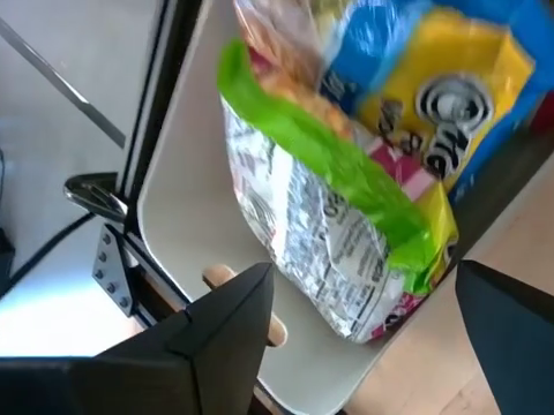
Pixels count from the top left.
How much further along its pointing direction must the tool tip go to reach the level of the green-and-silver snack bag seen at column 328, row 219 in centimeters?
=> 1.8 cm
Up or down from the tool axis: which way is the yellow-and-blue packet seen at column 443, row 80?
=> up
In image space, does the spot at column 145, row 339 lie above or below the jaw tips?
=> below
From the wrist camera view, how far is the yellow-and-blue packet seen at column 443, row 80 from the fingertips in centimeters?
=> 6.1 cm
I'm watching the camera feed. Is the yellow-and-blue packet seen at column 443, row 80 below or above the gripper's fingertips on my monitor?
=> above
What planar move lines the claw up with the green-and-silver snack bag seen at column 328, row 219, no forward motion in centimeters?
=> left: 1.1 cm and up: 1.1 cm
